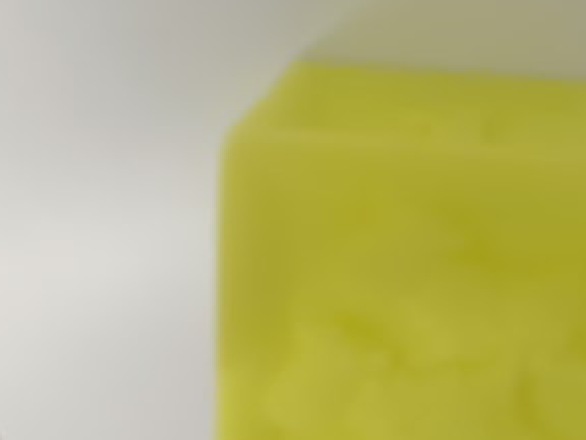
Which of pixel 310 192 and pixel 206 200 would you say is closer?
pixel 310 192

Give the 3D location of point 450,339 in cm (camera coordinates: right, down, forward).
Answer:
(1.7, 1.3, 11.3)

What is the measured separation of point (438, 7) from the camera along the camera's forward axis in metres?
0.153

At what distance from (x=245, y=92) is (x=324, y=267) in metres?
0.055

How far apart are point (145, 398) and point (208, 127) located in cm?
4.9

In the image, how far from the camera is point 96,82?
6.40 inches

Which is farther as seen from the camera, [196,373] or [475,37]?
[196,373]

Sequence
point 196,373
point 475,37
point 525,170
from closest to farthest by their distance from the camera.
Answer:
point 525,170, point 475,37, point 196,373

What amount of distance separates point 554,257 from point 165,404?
0.090 m

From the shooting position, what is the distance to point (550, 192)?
10.8 cm

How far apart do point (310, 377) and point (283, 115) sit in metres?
0.031

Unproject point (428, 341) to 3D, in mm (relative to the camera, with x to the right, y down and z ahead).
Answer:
(15, 13, 113)

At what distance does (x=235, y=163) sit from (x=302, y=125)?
0.012m

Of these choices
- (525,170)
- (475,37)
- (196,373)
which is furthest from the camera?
(196,373)

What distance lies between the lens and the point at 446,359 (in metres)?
0.114

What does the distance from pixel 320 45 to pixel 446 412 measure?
0.065 meters

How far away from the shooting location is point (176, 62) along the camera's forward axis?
160 mm

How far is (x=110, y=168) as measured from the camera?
16.7 cm

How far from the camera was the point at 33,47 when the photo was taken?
162mm

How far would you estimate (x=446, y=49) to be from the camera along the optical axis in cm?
15.5

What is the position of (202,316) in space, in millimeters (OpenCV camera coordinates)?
(-15, 16, 173)

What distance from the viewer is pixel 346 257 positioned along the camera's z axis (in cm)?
11.1
